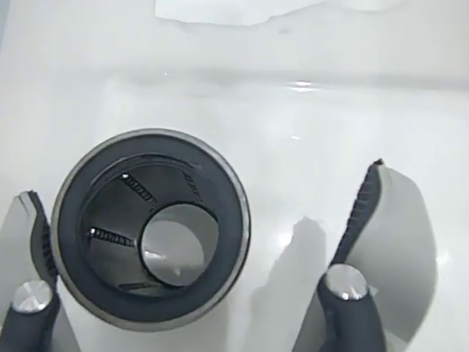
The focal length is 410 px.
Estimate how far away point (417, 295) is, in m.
0.086
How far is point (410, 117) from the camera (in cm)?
17.3
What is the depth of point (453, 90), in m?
0.171
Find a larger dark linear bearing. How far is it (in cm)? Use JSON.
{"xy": [154, 185], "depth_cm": 12.6}
